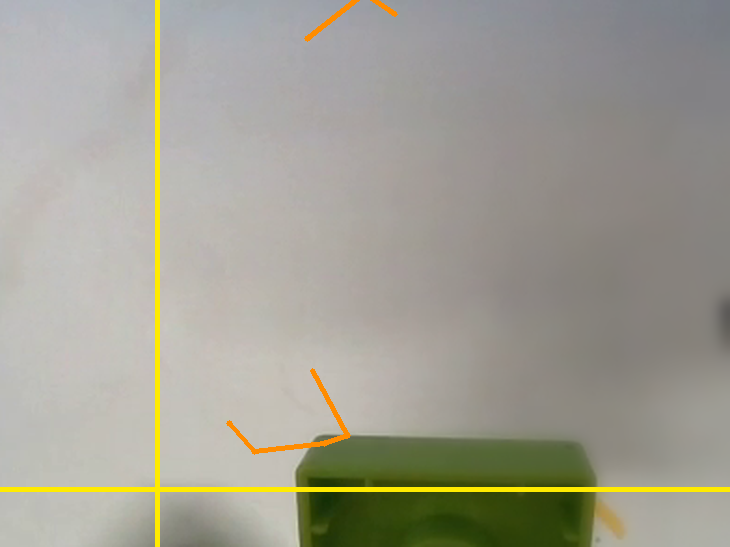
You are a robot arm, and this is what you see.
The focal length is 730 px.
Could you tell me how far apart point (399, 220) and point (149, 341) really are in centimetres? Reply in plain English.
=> Best guess: 6.5 cm.
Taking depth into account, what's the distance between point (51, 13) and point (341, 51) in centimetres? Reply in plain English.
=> Around 7.2 cm.
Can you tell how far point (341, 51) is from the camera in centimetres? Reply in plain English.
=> Estimated at 16.5 cm.
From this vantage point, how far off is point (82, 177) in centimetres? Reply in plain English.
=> Maybe 18.0 cm.
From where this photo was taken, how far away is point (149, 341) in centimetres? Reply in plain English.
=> 17.5 cm from the camera.
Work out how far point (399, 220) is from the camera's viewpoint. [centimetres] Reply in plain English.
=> 16.1 cm from the camera.
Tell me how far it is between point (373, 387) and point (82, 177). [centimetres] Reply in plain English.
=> Around 8.5 cm, point to point.
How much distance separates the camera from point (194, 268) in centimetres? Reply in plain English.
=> Its depth is about 17.3 cm.
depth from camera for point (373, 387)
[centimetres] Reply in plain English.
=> Depth: 16.1 cm.
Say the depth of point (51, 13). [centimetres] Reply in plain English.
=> The camera is 18.3 cm from point (51, 13).
